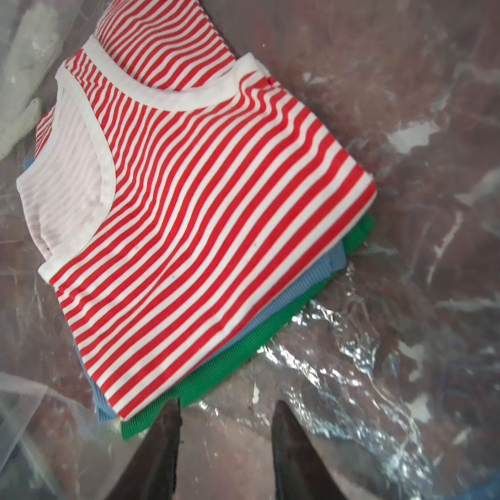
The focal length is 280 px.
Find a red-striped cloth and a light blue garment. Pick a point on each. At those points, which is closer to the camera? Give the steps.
Red-striped cloth: pixel (191, 188), depth ≈ 16.6 cm
Light blue garment: pixel (329, 263), depth ≈ 13.1 cm
Compare the depths: 13.1 < 16.6
Closer: light blue garment
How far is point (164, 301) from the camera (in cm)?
17.3
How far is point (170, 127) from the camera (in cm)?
17.9
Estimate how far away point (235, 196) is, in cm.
15.0
